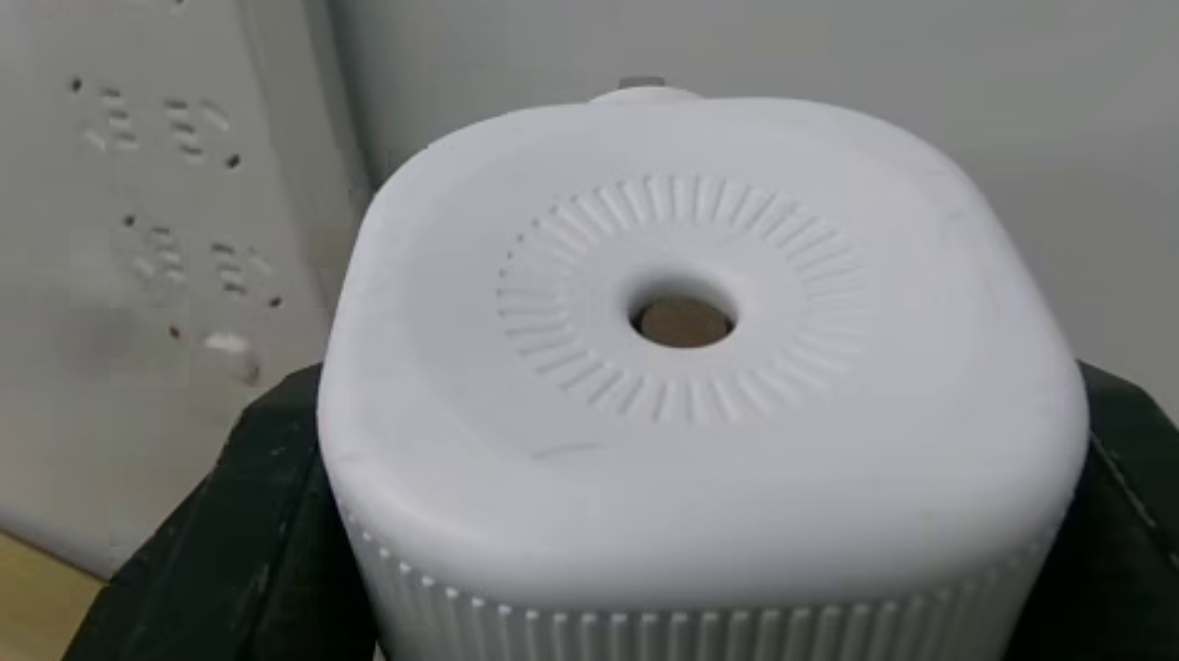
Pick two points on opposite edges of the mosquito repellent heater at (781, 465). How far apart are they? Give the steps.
Real size ≈ 5.0 cm
Edges: (327, 465), (1078, 465)
Apparent size = 1078 − 327 = 751 px
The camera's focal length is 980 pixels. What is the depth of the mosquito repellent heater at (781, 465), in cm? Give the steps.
Distance from the camera = focal length × real size / apparent size = 980 × 5.0 / 751 = 6.5 cm
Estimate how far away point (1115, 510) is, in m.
0.067
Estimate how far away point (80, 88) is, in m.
0.265
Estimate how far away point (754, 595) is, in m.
0.059
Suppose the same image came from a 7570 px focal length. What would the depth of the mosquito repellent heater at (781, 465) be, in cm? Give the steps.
Distance from the camera = focal length × real size / apparent size = 7570 × 5.0 / 751 = 50.4 cm
